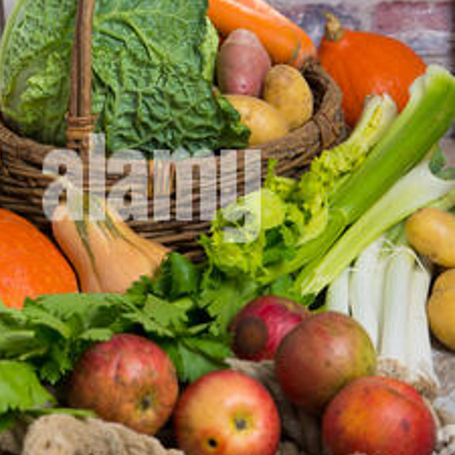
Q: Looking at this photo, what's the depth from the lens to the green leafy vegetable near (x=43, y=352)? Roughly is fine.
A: 1.1 m
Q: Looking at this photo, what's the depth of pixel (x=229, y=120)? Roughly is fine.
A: 1.3 m
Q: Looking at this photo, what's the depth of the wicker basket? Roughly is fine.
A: 1.3 m
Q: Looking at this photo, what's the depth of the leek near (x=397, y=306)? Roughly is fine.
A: 1.3 m
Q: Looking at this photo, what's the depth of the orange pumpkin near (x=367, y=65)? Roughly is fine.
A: 1.6 m
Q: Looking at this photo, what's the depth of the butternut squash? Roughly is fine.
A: 1.3 m
